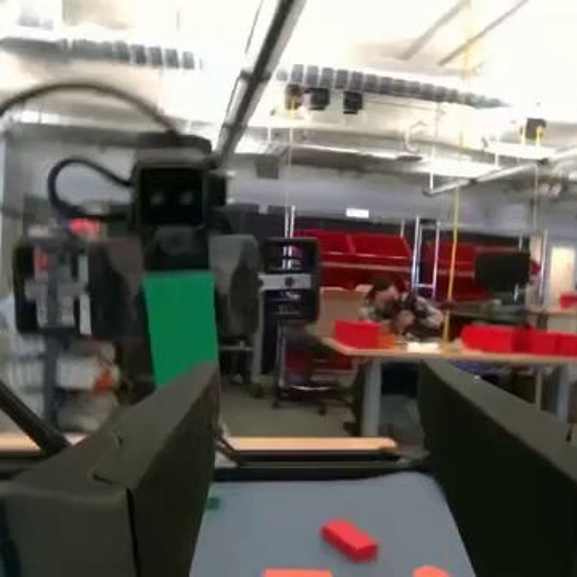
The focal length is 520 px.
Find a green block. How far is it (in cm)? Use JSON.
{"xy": [178, 290], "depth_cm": 24.0}
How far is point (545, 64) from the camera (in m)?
4.028
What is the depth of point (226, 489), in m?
0.661
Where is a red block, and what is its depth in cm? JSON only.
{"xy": [342, 534], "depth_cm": 54.7}
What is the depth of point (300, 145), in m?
4.616
